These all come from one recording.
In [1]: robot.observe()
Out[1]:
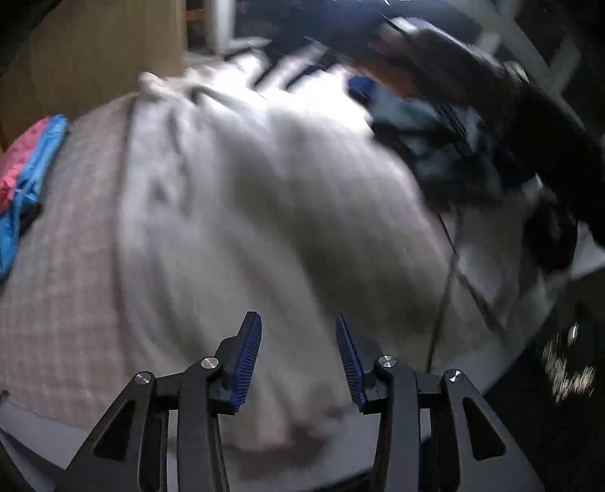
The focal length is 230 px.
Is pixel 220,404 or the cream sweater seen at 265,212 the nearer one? pixel 220,404
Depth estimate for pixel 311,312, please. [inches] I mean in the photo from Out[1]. 7.5
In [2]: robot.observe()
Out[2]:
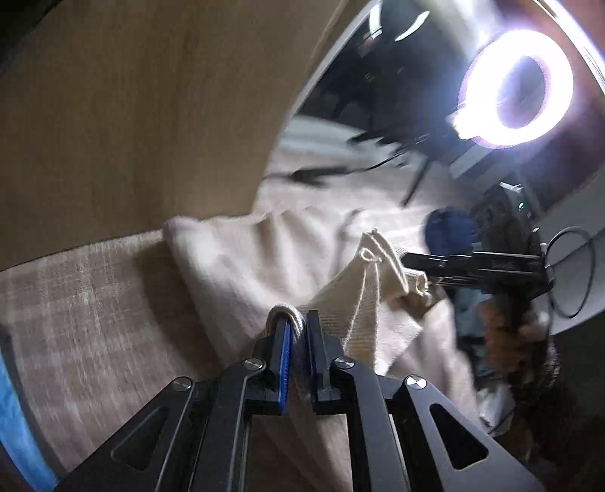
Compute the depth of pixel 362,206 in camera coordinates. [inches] 12.2
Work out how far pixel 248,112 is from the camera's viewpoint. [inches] 5.0
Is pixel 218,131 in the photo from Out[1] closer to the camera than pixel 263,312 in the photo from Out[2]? no
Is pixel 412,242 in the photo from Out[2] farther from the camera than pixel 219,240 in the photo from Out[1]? yes
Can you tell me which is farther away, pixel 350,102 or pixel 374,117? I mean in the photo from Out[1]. pixel 350,102
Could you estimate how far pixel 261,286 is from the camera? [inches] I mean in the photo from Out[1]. 7.6
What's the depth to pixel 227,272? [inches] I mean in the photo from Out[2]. 6.7
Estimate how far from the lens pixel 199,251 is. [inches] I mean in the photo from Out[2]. 6.5
